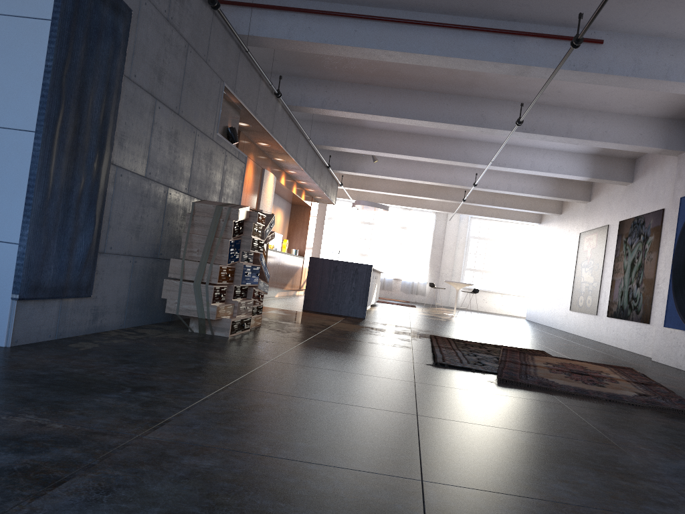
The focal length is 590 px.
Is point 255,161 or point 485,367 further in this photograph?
point 255,161

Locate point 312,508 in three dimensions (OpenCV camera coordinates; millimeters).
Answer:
(-168, 732, 1821)

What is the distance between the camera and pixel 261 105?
843 cm

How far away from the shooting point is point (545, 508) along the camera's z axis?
6.87 feet

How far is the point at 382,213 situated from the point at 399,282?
2.91m

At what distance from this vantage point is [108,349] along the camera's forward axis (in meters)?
4.04

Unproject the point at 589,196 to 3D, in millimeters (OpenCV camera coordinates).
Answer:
(5787, -1917, 15450)

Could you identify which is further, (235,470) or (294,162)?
(294,162)

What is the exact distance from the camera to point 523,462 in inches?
104

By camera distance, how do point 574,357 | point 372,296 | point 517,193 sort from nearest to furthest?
point 574,357, point 372,296, point 517,193

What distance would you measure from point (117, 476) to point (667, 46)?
7380 millimetres

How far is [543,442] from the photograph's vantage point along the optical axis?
3073 millimetres

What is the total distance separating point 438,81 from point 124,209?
6.07 m

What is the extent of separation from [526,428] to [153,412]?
2.00m

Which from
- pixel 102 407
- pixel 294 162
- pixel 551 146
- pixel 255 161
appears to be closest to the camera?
pixel 102 407

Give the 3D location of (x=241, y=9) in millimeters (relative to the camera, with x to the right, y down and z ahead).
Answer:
(-1547, -3198, 7264)

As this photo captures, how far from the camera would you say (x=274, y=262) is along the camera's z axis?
12733mm

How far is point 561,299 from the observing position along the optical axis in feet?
55.7

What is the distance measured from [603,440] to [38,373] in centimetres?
306

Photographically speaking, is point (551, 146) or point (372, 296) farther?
point (372, 296)

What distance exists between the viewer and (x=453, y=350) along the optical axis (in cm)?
692

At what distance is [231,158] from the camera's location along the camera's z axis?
24.3ft

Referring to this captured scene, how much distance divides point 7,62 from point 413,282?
2085cm
